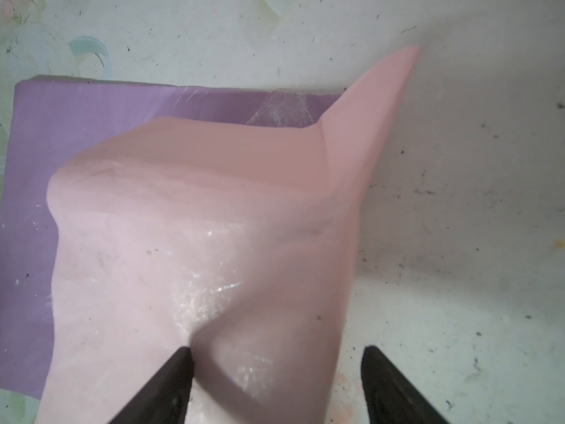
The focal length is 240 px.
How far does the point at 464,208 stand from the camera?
0.129 meters

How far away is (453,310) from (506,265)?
0.033 m

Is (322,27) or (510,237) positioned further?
(322,27)

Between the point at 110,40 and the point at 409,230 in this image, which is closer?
the point at 409,230

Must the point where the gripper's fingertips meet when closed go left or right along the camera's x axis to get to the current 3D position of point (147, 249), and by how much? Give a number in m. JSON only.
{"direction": "left", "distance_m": 0.049}

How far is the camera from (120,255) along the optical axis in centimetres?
9.5

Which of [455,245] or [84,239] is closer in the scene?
[84,239]

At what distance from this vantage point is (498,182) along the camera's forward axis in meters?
0.125

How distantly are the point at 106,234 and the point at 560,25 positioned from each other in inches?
8.85

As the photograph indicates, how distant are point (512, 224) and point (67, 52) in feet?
1.212

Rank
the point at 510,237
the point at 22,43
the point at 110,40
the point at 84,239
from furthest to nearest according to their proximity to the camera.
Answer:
1. the point at 22,43
2. the point at 110,40
3. the point at 510,237
4. the point at 84,239

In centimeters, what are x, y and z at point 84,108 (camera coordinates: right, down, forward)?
(-18.3, -8.9, 22.1)

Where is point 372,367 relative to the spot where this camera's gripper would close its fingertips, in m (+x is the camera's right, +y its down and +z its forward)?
(0.034, -0.005, -0.011)

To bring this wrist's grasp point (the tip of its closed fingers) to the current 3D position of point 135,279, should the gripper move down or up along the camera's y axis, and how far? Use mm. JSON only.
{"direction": "up", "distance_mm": 30}

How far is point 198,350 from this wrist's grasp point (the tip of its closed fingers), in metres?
0.030

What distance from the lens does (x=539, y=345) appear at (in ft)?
0.384

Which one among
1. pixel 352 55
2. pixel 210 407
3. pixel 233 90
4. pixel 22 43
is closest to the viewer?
pixel 210 407

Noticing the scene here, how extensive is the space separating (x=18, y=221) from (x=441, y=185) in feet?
1.262

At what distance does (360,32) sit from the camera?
0.148 m

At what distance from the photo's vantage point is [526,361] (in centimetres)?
11.8

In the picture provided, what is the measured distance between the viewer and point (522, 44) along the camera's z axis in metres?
0.125

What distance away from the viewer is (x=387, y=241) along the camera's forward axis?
0.139 m

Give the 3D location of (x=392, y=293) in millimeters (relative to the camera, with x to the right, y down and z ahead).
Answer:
(64, 45, 137)

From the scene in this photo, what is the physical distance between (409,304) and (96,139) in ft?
0.908

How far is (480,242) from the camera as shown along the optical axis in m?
0.126

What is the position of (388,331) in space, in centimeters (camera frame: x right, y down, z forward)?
(6.3, 6.6, 13.7)

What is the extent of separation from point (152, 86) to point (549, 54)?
0.248 meters
